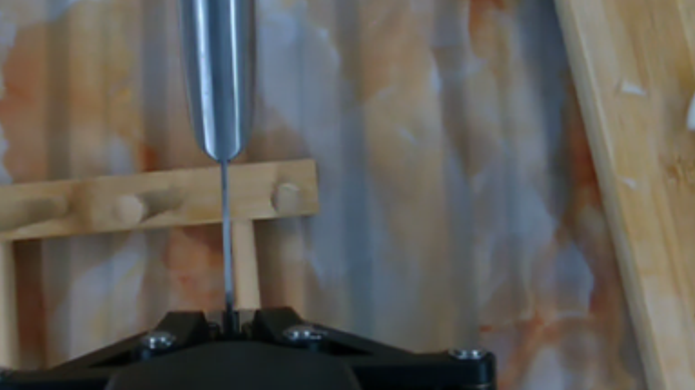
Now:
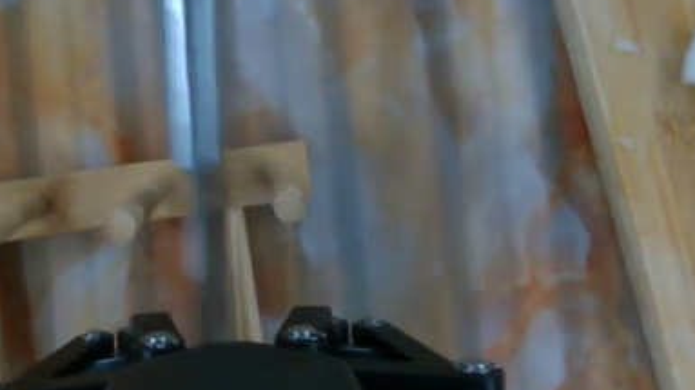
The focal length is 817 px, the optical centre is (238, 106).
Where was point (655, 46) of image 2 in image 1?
[662, 91]
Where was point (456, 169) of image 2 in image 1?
[464, 200]
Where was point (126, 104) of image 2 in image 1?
[152, 116]
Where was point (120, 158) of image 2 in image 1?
[144, 167]
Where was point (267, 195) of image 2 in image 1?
[275, 205]
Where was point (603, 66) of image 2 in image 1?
[610, 107]
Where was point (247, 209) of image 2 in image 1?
[257, 222]
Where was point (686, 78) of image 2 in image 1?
[691, 124]
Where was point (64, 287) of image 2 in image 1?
[80, 286]
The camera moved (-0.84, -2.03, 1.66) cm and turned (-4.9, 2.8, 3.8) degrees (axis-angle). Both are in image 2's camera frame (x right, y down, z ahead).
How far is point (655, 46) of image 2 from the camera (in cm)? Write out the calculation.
Same point in image 1: (662, 91)
Lens distortion: small
Corrected for the turn = (662, 91) rotated by (4.9, -2.8, -3.8) degrees = (611, -4)
Disparity in y = -4 - 46 = -50 px
Pixels from centre = -4 - 106 = -110 px
Depth = (focal length × move down - pixels from centre × move ahead) / disparity = (817 × (-2.03) - (-110) × 1.66) / (-50) = (-1658.51 - (-182.6)) / (-50) = -1475.91 / (-50) = 29.5 cm
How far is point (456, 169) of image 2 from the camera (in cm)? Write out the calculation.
Same point in image 1: (464, 200)
Lens distortion: small
Corrected for the turn = (464, 200) rotated by (4.9, -2.8, -3.8) degrees = (424, 115)
Disparity in y = 115 - 169 = -54 px
Pixels from centre = 115 - 106 = 9 px
Depth = (focal length × move down - pixels from centre × move ahead) / disparity = (817 × (-2.03) - 9 × 1.66) / (-54) = (-1658.51 - 14.94) / (-54) = -1673.45 / (-54) = 31.0 cm
